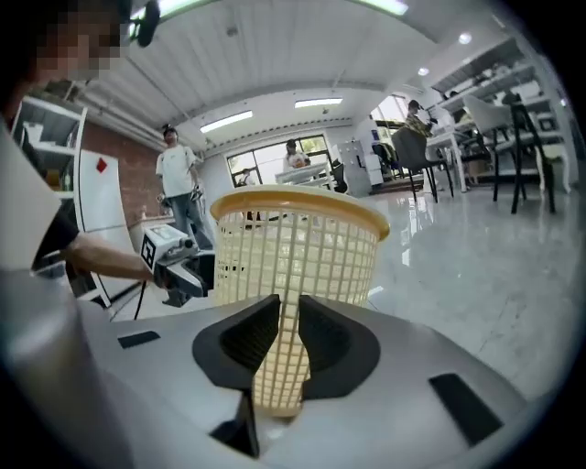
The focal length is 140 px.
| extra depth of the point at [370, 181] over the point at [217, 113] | 1.74 metres |
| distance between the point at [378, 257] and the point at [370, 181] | 4.54 metres |
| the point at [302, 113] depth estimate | 3.34 metres |
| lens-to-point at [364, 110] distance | 3.22 metres |
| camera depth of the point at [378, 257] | 0.56 metres |
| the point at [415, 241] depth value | 0.56 metres |
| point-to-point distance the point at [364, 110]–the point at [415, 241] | 4.95 metres |
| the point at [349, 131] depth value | 4.22 metres |
